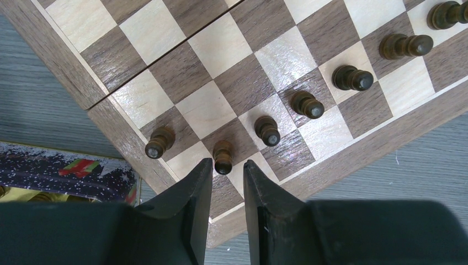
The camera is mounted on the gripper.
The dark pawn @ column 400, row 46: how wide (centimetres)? Looks like 1.1 centimetres.
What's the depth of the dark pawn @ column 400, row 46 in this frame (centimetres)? Estimated at 13.7 centimetres.
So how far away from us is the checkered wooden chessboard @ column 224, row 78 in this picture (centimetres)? Looks like 15.4 centimetres.
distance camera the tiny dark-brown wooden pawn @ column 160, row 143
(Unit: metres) That's 0.144 metres.
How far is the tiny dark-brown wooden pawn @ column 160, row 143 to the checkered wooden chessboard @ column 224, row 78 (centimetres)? About 5.8 centimetres apart.
